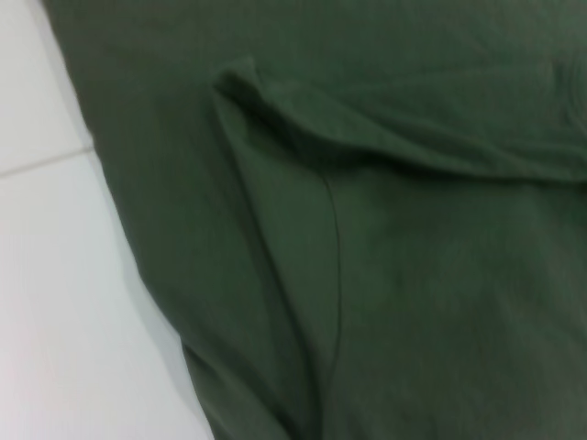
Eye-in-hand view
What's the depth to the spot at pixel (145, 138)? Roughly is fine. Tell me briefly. The camera is 27 centimetres from the spot at pixel (145, 138).
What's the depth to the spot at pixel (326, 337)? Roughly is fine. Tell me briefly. The camera is 22 centimetres from the spot at pixel (326, 337).
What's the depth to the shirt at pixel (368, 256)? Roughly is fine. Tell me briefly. The camera is 25 centimetres from the shirt at pixel (368, 256).
